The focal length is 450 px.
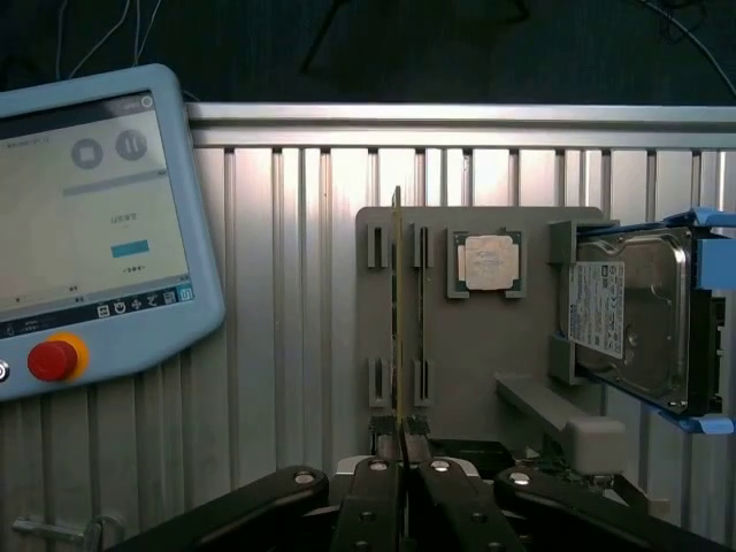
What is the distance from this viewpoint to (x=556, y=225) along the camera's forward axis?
366 mm

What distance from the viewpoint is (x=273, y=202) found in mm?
382

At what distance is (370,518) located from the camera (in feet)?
0.28

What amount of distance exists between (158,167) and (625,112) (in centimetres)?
38.8

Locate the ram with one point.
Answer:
(397, 299)

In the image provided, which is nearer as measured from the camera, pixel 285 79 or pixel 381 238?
pixel 381 238

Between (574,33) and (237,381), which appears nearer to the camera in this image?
(237,381)

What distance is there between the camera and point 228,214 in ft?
1.25

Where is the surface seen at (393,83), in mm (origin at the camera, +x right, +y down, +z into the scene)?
(72, -527, 1198)

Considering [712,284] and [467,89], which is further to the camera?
[467,89]

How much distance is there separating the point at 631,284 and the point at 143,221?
0.34m

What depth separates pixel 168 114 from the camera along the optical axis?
343 millimetres

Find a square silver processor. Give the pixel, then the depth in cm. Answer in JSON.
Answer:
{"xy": [489, 262], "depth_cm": 36.4}

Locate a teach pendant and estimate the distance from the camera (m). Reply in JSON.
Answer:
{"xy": [93, 230], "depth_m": 0.346}

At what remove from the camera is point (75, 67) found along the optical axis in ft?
3.96

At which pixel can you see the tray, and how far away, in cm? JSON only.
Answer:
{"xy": [460, 381], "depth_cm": 38.1}

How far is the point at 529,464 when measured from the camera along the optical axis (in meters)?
0.33

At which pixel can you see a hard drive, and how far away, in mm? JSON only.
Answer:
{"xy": [633, 316], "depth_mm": 274}

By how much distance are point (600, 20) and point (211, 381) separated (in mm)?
1392

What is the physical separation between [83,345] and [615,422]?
365 millimetres

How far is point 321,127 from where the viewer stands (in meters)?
0.38

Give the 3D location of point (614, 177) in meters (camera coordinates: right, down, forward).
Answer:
(0.213, -0.090, 0.387)
